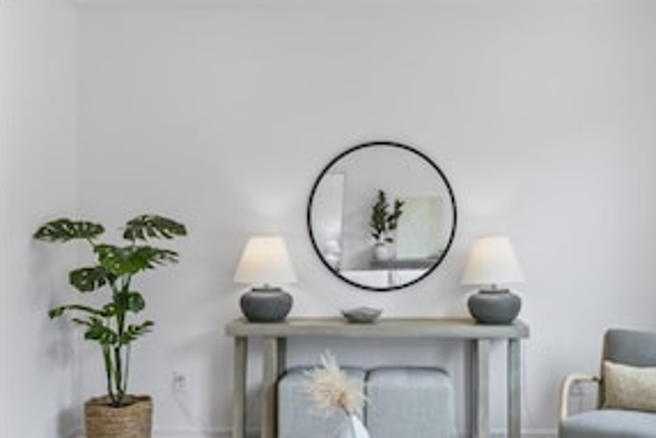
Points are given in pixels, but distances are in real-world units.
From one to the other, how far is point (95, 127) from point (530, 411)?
10.2 feet

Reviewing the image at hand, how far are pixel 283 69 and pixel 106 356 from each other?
1.93 meters

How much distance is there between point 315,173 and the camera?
4556mm

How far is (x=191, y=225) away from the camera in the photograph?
15.2 feet

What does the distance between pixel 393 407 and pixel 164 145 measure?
2059 mm

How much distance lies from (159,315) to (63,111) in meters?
1.30

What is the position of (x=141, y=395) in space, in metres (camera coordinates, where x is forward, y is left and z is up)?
(4.52, 1.09, -1.04)

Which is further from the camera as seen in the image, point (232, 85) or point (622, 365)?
point (232, 85)

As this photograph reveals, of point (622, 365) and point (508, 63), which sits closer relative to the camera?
point (622, 365)

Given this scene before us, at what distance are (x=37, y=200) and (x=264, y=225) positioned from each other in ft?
4.08

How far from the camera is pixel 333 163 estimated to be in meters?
4.54

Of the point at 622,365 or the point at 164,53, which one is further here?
the point at 164,53

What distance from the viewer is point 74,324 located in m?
4.53

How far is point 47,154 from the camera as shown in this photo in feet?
14.0

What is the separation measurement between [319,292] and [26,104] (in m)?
1.89

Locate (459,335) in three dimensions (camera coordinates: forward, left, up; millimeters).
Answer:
(4027, -712, -630)

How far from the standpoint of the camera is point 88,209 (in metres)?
4.69

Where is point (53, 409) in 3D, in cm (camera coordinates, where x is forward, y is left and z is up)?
(435, 153, -107)

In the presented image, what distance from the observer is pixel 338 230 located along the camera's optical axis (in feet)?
14.9

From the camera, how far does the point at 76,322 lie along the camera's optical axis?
4.27m

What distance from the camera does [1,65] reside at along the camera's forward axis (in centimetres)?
380
